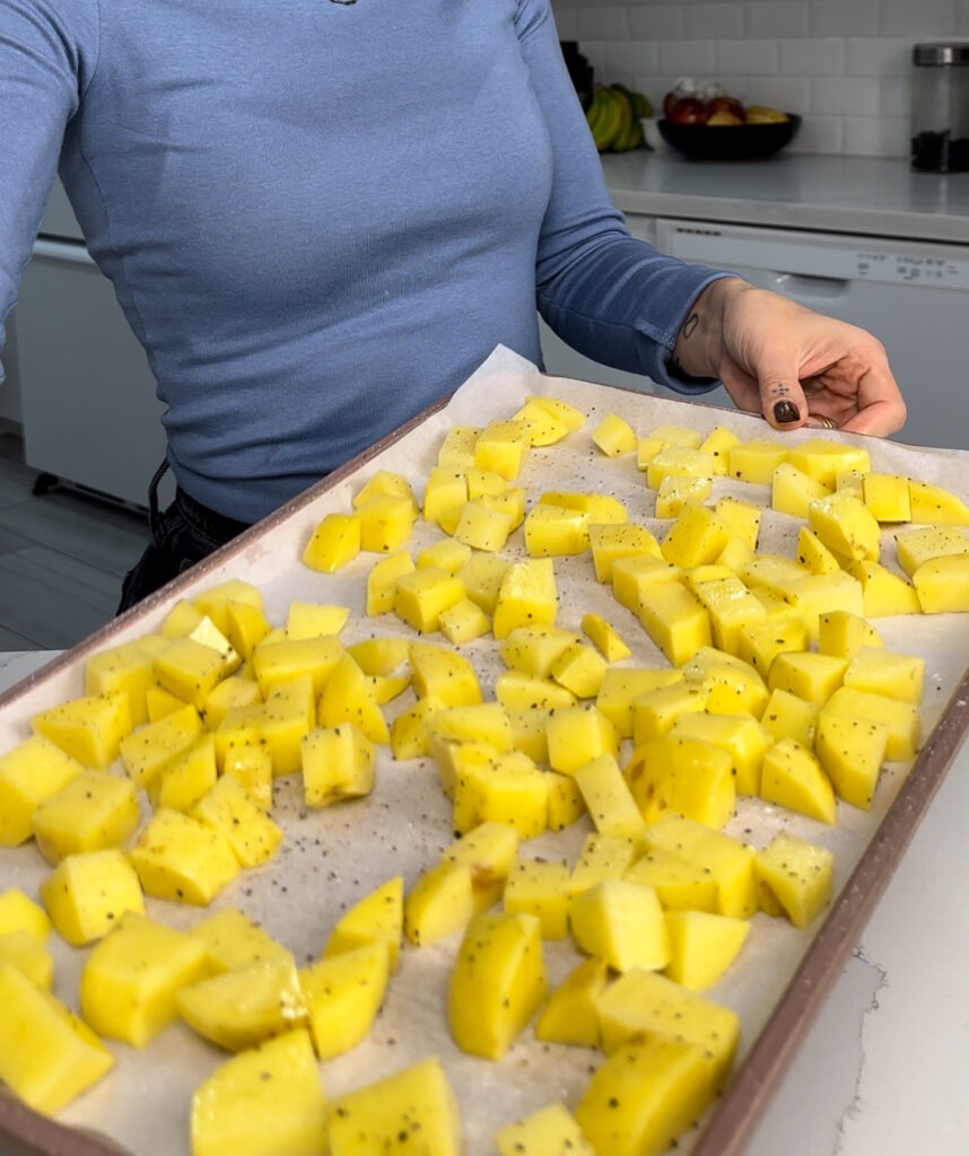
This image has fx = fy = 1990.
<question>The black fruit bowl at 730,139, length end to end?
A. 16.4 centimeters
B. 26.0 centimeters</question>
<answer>B. 26.0 centimeters</answer>
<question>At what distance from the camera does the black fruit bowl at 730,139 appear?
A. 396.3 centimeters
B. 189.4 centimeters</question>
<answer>A. 396.3 centimeters</answer>
